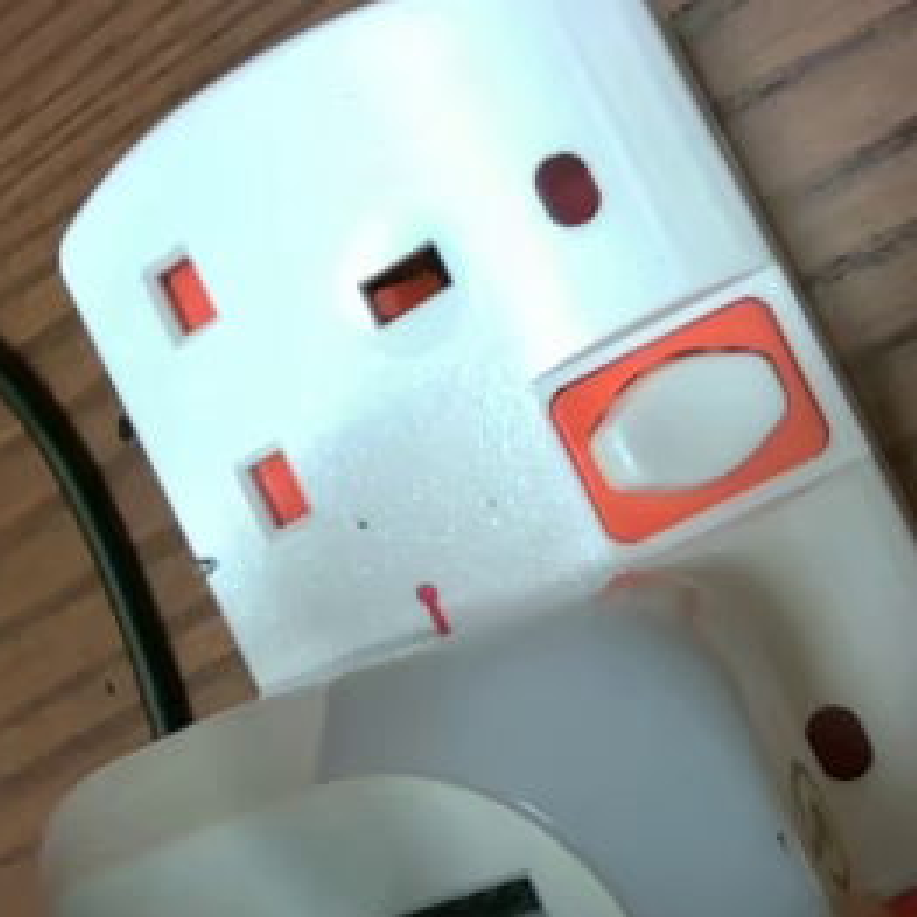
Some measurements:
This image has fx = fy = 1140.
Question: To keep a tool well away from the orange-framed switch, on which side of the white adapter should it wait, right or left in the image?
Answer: left

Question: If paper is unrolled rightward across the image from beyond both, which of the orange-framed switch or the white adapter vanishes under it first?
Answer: the white adapter

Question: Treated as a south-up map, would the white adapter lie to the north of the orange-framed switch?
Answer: yes

